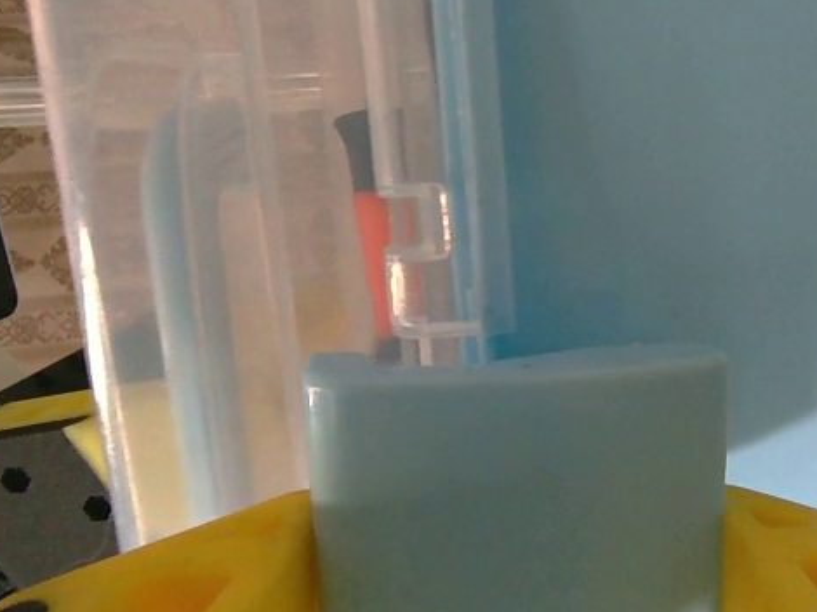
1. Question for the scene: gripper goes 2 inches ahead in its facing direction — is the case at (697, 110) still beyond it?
no
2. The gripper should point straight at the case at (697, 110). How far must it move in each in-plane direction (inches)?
right: 1.0 inches; up: 2.0 inches
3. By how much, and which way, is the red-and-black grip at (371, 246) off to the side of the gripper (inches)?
left: 0.8 inches
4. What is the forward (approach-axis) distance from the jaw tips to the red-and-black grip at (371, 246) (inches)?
0.6 inches
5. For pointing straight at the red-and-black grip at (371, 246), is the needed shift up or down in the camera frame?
up
